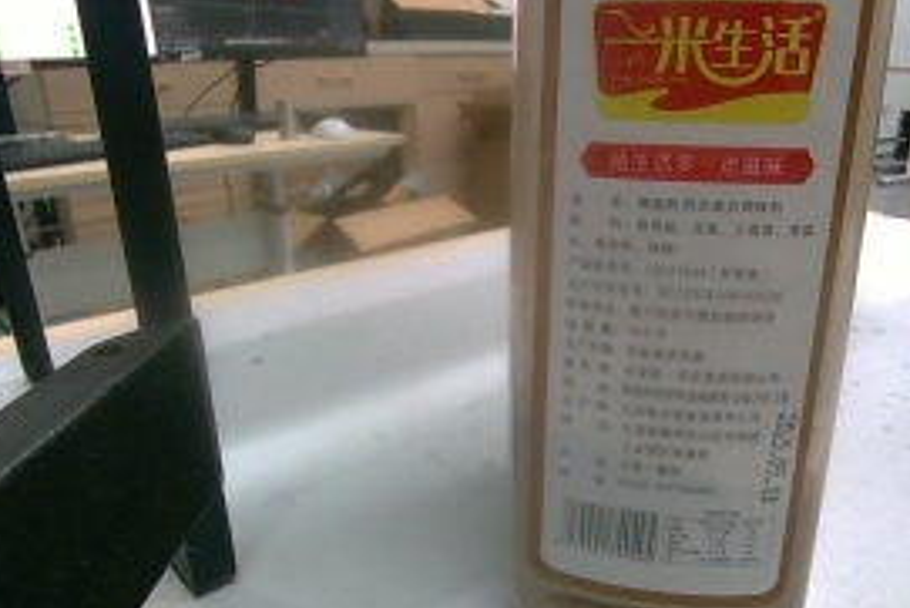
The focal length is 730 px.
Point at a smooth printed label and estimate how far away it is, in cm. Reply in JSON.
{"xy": [700, 277], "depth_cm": 13.9}
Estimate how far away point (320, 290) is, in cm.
43.4
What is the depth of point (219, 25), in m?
1.61
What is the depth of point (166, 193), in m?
0.16
